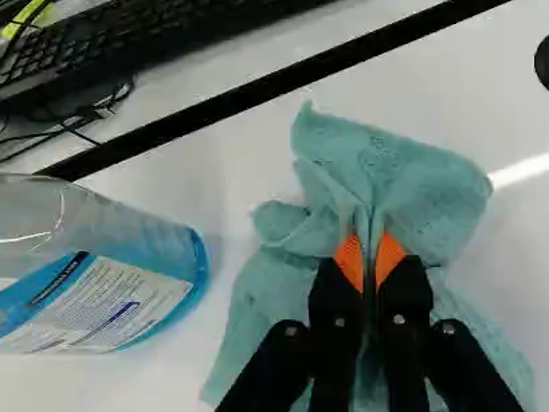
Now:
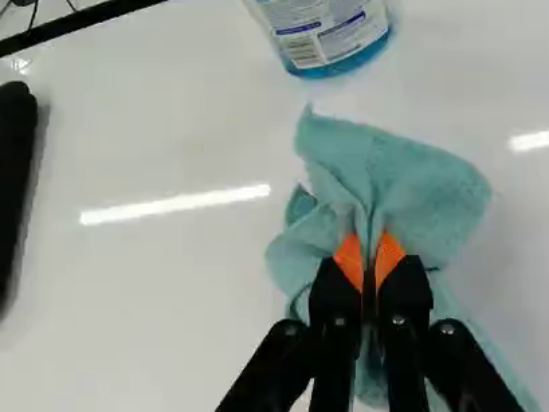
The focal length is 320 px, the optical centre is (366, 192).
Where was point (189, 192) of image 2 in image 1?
out of view
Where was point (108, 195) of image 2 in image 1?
out of view
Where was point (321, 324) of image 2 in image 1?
on the gripper
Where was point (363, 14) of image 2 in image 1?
[132, 303]
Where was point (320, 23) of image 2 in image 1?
[63, 339]
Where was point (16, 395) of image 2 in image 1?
out of view
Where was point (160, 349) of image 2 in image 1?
out of view
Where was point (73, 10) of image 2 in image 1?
out of view
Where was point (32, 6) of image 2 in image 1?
out of view
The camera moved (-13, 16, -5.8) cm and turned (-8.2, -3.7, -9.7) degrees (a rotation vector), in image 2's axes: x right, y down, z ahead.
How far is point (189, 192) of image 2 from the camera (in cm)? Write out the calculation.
Same point in image 1: out of view, so can't triangulate
Depth by eye ≈ 30.2 cm
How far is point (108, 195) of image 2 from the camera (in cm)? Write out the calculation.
Same point in image 1: out of view, so can't triangulate
Depth by eye ≈ 31.9 cm
